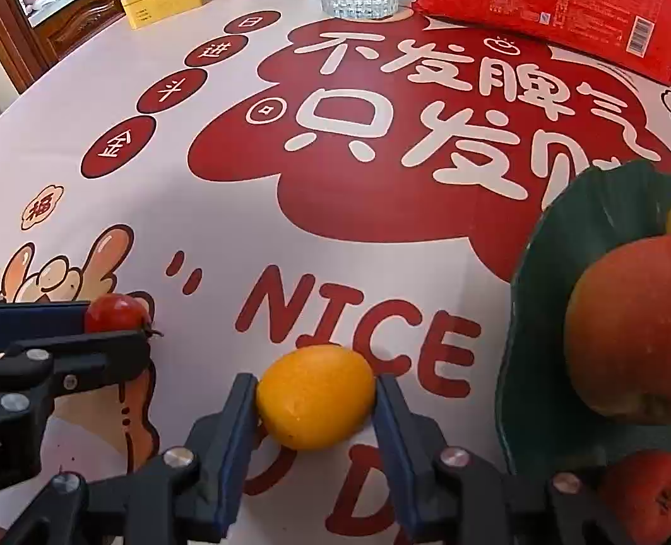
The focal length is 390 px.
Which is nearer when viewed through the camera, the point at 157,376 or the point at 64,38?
the point at 157,376

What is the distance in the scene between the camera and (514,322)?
0.358ft

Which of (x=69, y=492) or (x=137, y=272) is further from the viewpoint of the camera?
(x=137, y=272)

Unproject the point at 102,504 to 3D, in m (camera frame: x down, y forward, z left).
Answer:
(0.049, 0.059, 0.049)

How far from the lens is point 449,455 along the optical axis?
7.7cm

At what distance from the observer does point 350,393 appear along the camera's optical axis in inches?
4.10

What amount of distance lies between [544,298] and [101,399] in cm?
17.2

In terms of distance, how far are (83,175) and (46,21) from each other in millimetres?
1154

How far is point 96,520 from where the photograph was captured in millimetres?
57

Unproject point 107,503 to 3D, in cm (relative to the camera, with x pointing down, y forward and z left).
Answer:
(4.9, 6.0, 4.7)

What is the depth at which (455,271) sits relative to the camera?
152mm

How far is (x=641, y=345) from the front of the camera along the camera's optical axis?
2.99 inches

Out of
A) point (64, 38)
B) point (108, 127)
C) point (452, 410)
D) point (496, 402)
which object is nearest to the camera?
point (496, 402)

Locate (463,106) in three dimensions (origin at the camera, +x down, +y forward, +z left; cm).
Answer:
(-10.2, 21.4, -8.0)

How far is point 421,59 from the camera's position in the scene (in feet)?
0.82

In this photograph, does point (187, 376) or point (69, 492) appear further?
point (187, 376)

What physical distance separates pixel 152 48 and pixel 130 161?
20.4cm

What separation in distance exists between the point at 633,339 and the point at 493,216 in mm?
99

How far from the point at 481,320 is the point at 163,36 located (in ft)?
1.36

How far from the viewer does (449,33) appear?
278 mm

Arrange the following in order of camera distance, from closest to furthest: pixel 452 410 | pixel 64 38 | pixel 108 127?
pixel 452 410 → pixel 108 127 → pixel 64 38

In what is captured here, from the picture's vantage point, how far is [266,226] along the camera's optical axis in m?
0.17

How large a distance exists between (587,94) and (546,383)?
9.70 inches
